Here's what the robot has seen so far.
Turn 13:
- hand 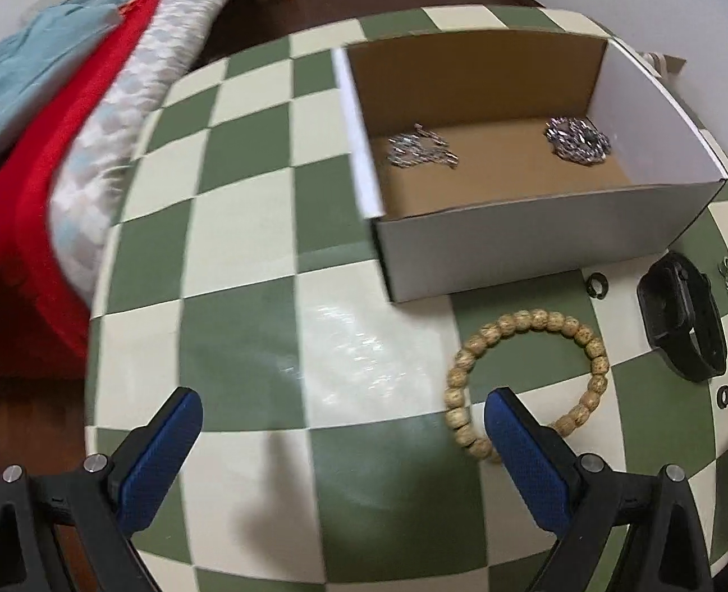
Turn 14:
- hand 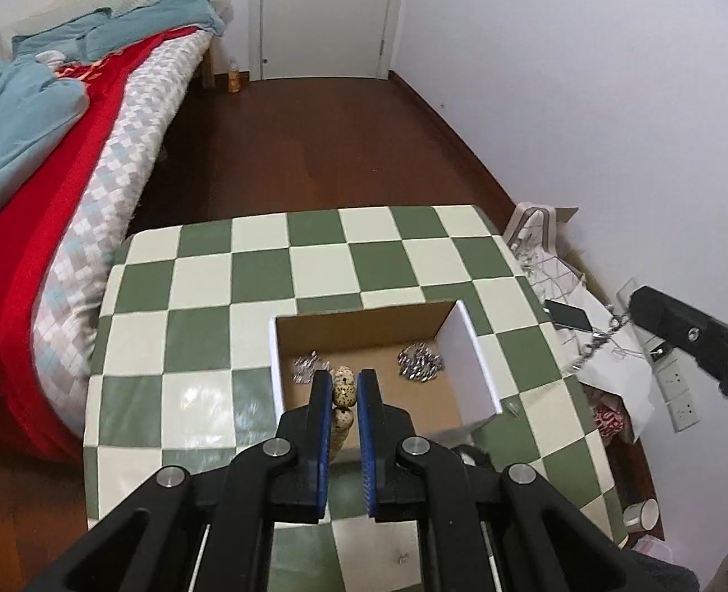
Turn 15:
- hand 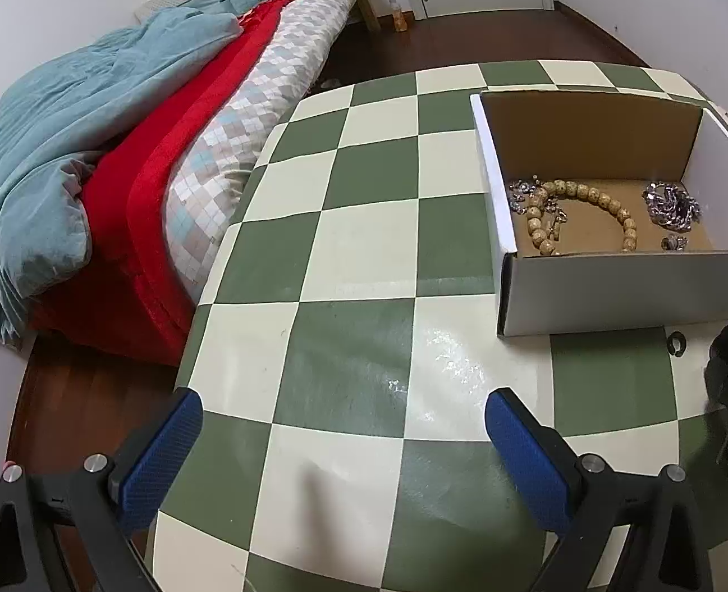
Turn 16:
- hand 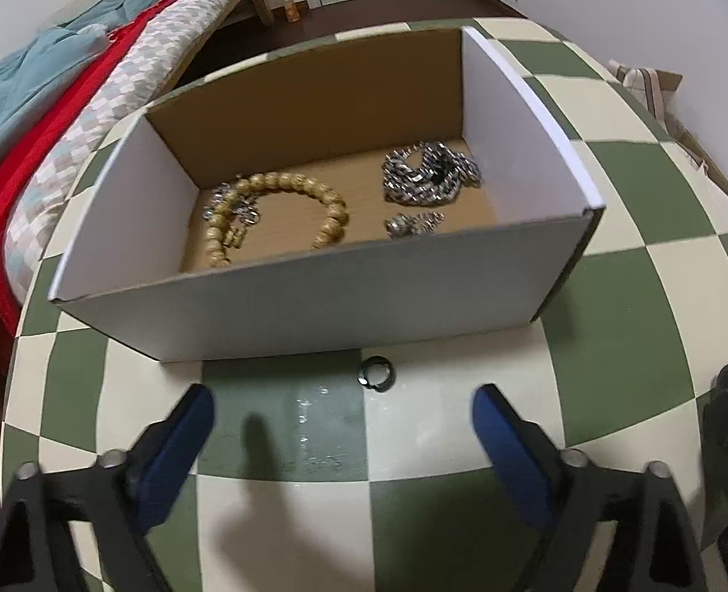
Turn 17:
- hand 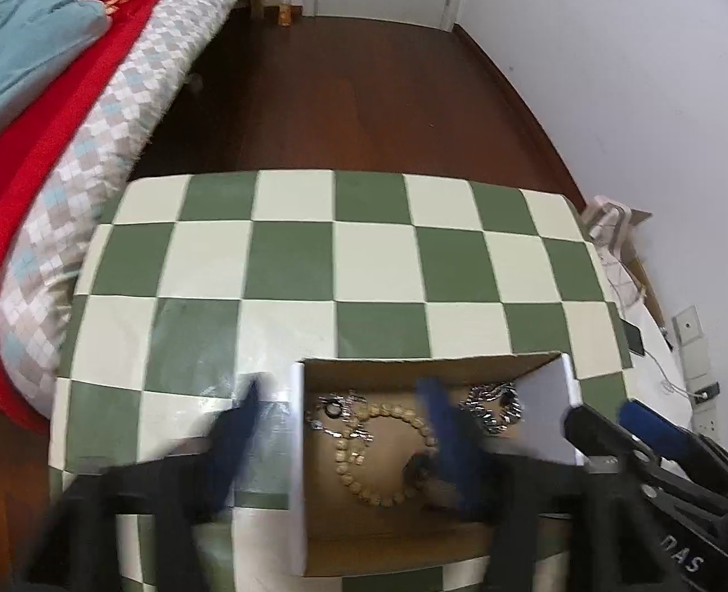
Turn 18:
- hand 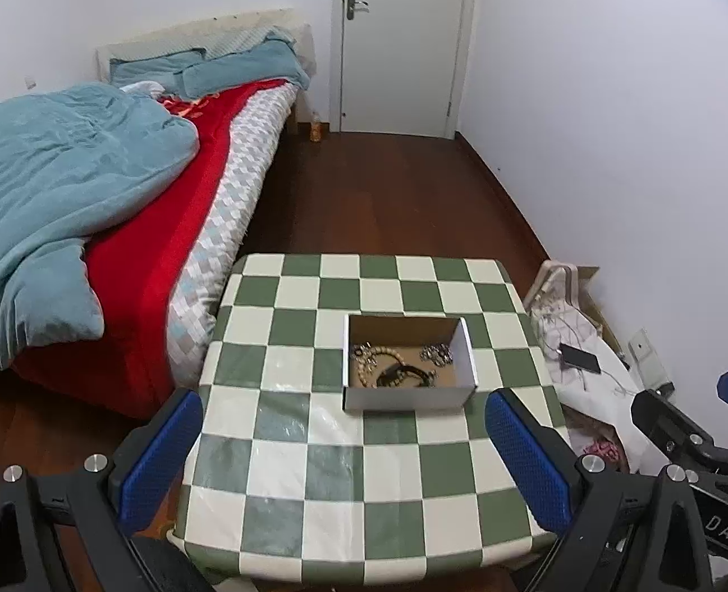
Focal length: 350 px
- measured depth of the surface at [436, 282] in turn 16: 0.089m
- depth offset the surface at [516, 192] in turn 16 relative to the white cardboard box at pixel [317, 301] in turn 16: 0.023m
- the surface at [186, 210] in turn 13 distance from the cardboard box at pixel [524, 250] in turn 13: 0.207m
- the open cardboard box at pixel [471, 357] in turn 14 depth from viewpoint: 0.294m
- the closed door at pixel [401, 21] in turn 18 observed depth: 1.656m
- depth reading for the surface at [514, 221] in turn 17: 0.339m
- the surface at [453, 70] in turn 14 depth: 1.329m
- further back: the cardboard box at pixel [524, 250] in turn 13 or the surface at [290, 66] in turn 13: the surface at [290, 66] in turn 13
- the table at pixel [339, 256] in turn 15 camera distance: 0.224m
